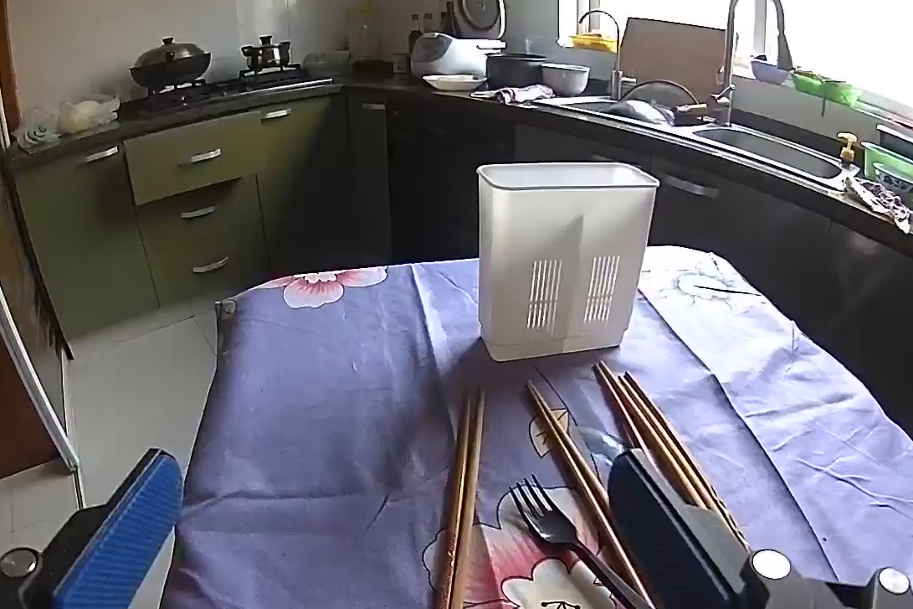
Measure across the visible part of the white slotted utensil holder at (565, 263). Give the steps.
True span ≈ 16.7 cm
Edge pixels: (568, 162), (568, 353)
Span in the image = 353 − 162 = 191 px
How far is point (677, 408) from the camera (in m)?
0.371
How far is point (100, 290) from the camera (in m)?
1.670
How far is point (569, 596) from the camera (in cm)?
24.8
